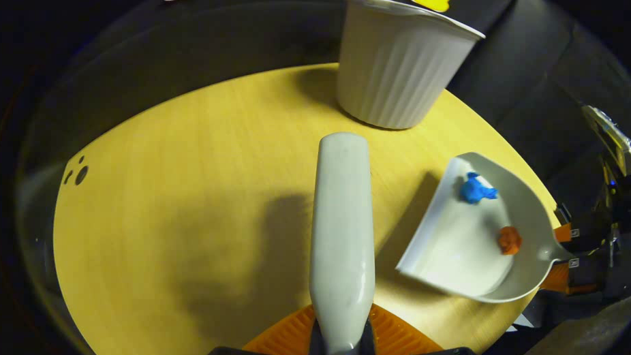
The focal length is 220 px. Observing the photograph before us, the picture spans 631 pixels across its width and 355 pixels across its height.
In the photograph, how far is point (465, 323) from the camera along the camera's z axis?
0.527 feet

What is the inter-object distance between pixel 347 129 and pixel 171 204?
0.281 metres

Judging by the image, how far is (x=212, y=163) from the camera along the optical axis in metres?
0.280

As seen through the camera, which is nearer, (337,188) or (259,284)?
(337,188)

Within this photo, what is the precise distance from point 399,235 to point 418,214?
0.043m

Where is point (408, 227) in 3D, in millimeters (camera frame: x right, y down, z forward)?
(111, 66, 238)

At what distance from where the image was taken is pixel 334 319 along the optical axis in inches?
3.42

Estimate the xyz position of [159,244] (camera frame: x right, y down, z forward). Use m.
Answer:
(-0.198, 0.083, 0.210)

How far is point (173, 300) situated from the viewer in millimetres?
174

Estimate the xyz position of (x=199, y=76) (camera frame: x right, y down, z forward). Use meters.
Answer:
(-0.233, -0.234, 0.348)

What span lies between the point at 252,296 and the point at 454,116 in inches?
20.51

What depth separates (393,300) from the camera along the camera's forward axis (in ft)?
0.612

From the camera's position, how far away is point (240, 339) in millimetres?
156

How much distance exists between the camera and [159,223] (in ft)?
0.741

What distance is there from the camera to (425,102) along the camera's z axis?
283 mm

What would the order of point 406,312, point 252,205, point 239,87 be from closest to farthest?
point 406,312 < point 252,205 < point 239,87

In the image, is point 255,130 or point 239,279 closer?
point 239,279

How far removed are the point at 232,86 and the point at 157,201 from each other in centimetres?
29.0

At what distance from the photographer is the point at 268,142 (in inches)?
12.01

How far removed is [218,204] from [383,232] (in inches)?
7.93

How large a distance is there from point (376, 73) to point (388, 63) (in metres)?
0.025

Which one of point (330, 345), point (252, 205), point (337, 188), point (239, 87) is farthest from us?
point (239, 87)

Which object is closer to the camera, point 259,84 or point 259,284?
point 259,284
